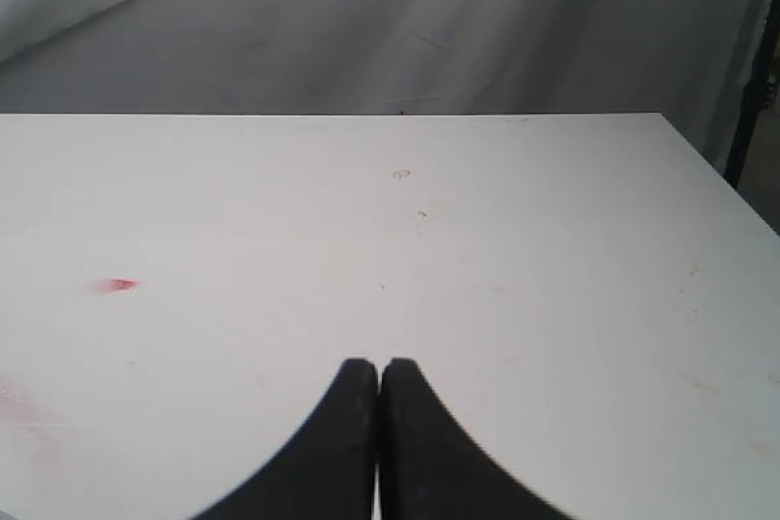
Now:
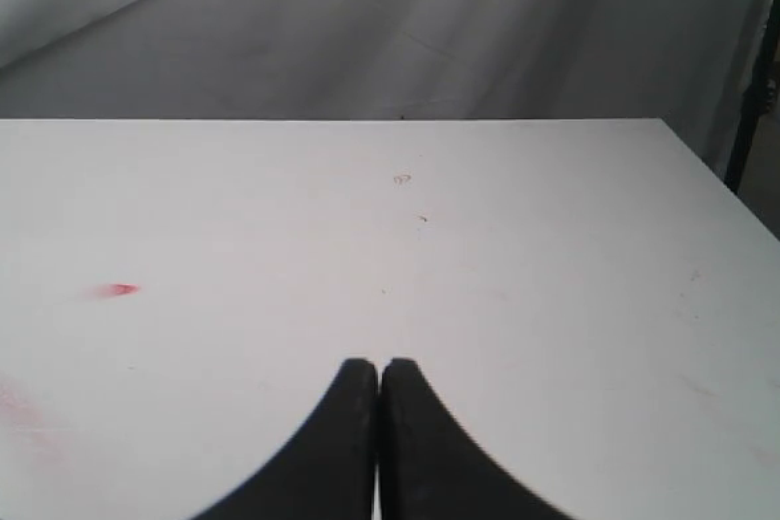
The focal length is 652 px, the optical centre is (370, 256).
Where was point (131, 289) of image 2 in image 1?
[130, 285]
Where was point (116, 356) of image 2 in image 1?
[115, 350]
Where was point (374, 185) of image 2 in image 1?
[373, 180]
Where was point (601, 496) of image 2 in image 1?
[600, 490]
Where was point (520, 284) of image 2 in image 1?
[520, 279]
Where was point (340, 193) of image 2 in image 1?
[339, 187]
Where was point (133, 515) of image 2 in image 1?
[132, 509]
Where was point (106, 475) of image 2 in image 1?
[106, 469]
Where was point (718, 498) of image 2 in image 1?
[717, 491]
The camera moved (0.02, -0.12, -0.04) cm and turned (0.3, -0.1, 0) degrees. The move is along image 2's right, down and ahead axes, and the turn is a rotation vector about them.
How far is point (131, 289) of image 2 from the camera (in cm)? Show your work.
Same point in image 1: (130, 285)
Lens distortion: small
Corrected for the turn = (130, 285) rotated by (-0.3, 0.1, 0) degrees = (131, 288)
Disparity in y = 288 - 289 = -1 px, too small to triangulate
Estimated depth ≈ 43.3 cm
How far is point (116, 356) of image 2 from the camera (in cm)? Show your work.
Same point in image 1: (115, 350)
Lens distortion: small
Corrected for the turn = (115, 350) rotated by (-0.3, 0.1, 0) degrees = (116, 353)
Disparity in y = 353 - 356 = -3 px, too small to triangulate
Estimated depth ≈ 38.2 cm
